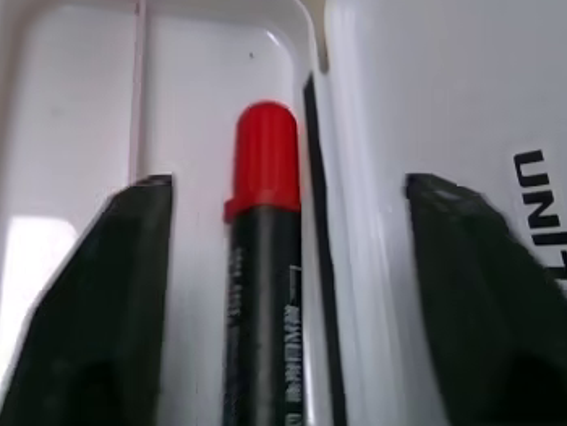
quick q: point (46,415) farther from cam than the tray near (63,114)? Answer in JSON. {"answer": false}
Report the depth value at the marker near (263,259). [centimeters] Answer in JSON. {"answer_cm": 13.8}
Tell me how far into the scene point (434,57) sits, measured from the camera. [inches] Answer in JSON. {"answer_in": 5.5}
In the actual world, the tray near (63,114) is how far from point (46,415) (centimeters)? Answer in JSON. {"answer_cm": 10.3}
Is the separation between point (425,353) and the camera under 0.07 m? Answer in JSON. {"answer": false}
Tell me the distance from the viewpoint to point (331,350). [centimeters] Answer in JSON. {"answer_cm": 14.3}
